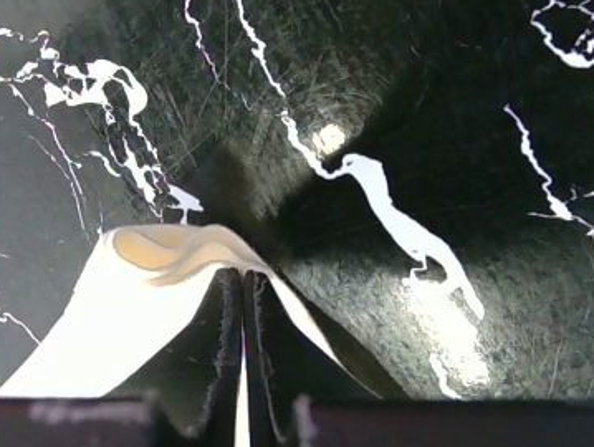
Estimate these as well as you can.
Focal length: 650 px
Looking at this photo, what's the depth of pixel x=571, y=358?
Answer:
Approximately 140mm.
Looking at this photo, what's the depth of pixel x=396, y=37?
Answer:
Approximately 123mm.
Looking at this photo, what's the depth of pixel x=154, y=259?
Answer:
Approximately 165mm.
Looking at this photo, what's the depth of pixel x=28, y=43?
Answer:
Approximately 155mm.
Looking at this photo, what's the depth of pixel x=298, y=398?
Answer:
Approximately 79mm.
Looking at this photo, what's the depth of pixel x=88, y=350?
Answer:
Approximately 190mm.
